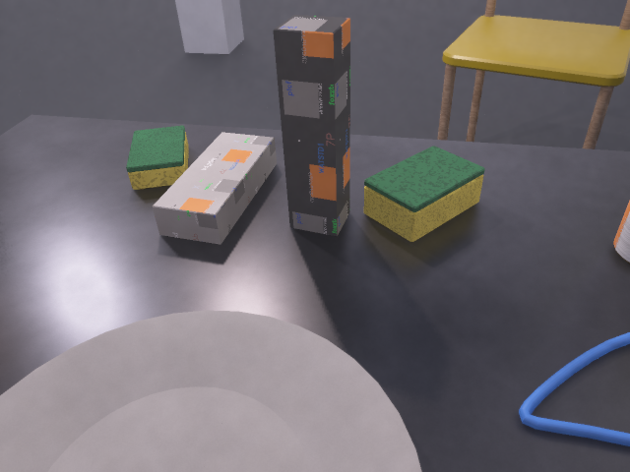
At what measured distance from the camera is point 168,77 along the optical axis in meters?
2.62

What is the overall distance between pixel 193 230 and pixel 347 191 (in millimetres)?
140

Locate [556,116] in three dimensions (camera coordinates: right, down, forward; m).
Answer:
(0.965, -0.478, 2.092)

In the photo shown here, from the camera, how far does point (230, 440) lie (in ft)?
0.99

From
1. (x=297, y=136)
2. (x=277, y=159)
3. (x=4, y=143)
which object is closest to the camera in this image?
(x=297, y=136)

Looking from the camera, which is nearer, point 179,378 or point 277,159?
point 179,378

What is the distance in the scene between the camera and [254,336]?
1.159 feet

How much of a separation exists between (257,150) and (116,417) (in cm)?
29.0

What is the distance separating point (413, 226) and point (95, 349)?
258 mm

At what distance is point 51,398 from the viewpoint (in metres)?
0.32

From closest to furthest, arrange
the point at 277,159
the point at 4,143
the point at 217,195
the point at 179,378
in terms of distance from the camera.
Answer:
1. the point at 179,378
2. the point at 217,195
3. the point at 277,159
4. the point at 4,143

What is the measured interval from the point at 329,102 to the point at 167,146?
23.4 cm

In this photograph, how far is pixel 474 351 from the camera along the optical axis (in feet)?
1.16

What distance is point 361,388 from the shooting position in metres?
0.32

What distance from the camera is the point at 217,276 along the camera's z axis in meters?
0.42

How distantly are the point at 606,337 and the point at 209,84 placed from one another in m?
2.42

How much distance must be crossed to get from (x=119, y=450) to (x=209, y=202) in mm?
216

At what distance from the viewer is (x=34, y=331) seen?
15.08 inches

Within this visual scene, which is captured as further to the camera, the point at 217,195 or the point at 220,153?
the point at 220,153

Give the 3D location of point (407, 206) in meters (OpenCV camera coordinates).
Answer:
(0.076, -0.025, 0.430)

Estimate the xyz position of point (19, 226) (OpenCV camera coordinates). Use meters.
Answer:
(-0.277, -0.009, 0.491)

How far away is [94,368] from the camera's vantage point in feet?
1.11

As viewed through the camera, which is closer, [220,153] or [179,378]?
[179,378]
